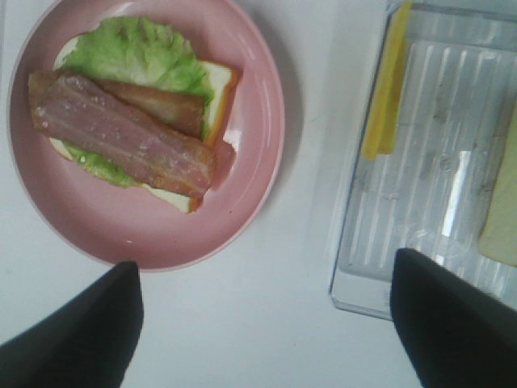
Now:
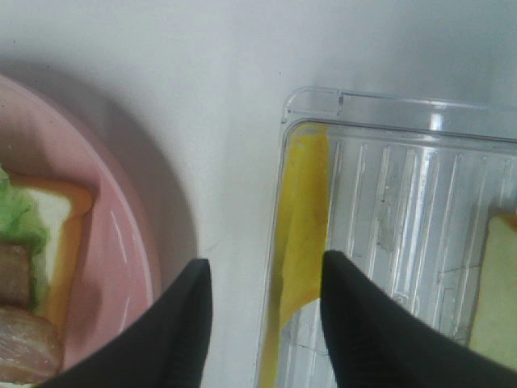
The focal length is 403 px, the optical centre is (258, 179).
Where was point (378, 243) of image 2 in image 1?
[434, 117]
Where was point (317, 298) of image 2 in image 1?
[386, 154]
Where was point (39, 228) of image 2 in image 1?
[208, 89]
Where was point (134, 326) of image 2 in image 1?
on the gripper
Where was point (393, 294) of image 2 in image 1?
[442, 154]
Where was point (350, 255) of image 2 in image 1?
[414, 125]
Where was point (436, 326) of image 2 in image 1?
[471, 178]
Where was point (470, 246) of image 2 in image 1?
[500, 121]
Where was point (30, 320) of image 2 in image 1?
[200, 147]
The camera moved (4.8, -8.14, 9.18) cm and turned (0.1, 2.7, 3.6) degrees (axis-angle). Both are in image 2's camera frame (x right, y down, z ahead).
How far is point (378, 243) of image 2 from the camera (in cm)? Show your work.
Same point in image 1: (434, 117)
Lens distortion: small
Corrected for the turn = (434, 117) rotated by (-0.1, -2.7, -3.6) degrees = (408, 109)
Shift in y = 109 - 243 = -134 px
Pixels from centre = 109 - 179 = -70 px
Depth = (focal length · move down - pixels from centre · move ahead) / shift = (403 · (-8.14) - (-70) · 9.18) / (-134) = (-3280.42 - (-642.6)) / (-134) = -2637.82 / (-134) = 19.7 cm
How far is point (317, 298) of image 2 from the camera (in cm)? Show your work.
Same point in image 1: (386, 154)
Lens distortion: small
Corrected for the turn = (386, 154) rotated by (-0.1, -2.7, -3.6) degrees = (364, 148)
Shift in y = 148 - 298 = -150 px
Pixels from centre = 148 - 179 = -31 px
Depth = (focal length · move down - pixels from centre · move ahead) / shift = (403 · (-8.14) - (-31) · 9.18) / (-150) = (-3280.42 - (-284.58)) / (-150) = -2995.84 / (-150) = 20.0 cm
